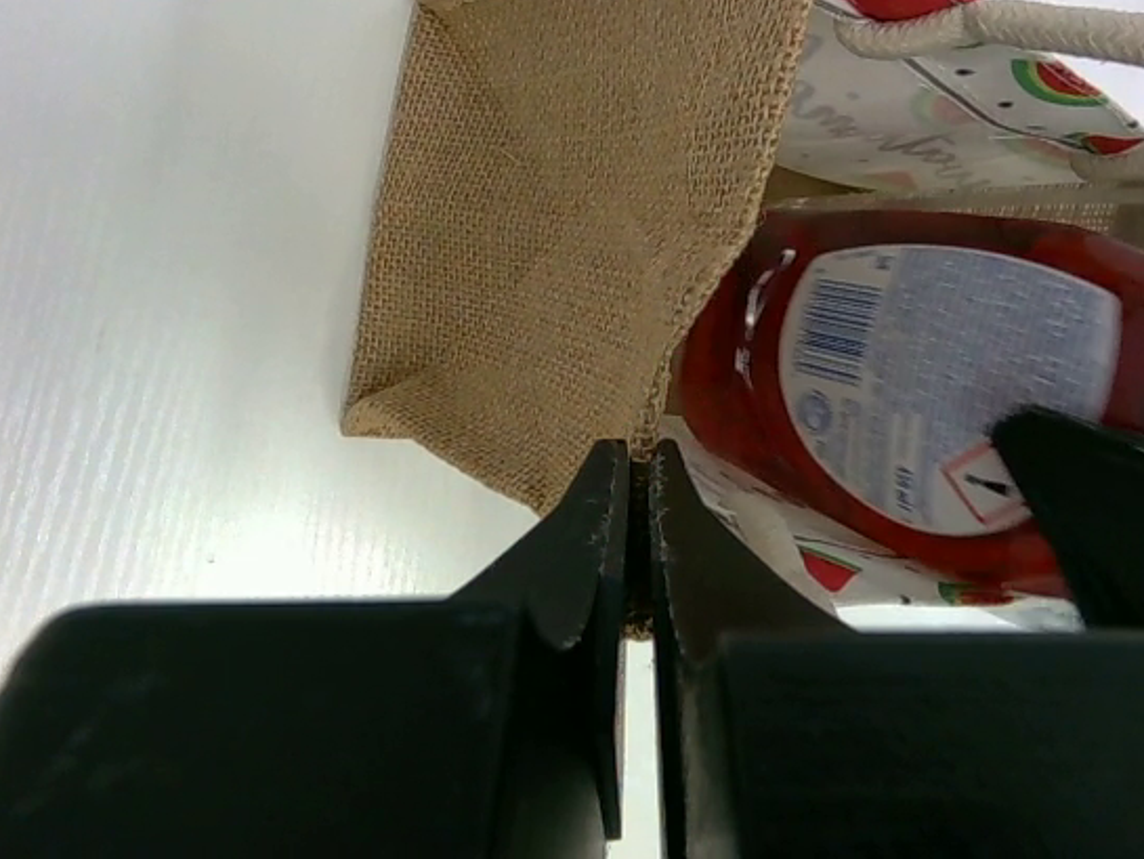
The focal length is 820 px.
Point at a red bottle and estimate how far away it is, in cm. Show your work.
Location: (859, 353)
Edge pixels: (922, 562), (1065, 228)
Apparent size = sqrt((1065 - 922)**2 + (562 - 228)**2) = 363 px
Physical size ~ 8.7 cm
Depth = focal length * physical size / apparent size = 820 * 8.7 / 363 = 19.7 cm
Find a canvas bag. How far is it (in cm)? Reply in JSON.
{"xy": [592, 97], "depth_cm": 18.4}
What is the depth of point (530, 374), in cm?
19.3
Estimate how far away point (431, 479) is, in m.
0.266
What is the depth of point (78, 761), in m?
0.031
